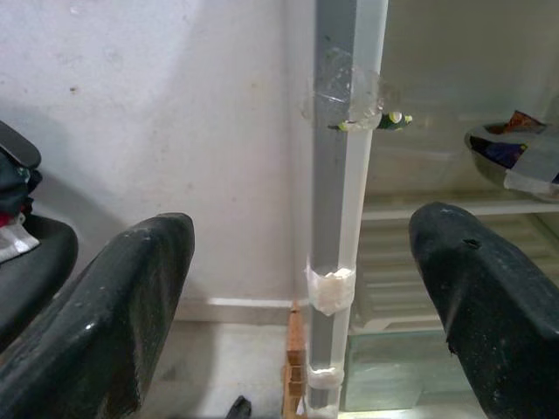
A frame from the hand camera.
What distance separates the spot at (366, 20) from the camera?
16.5 centimetres
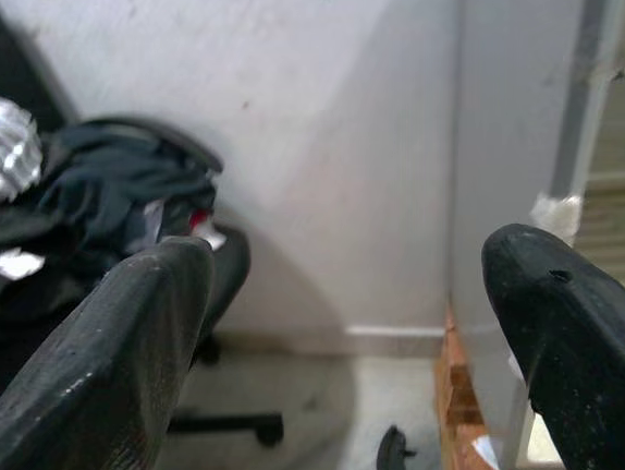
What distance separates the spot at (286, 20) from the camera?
78.9 centimetres
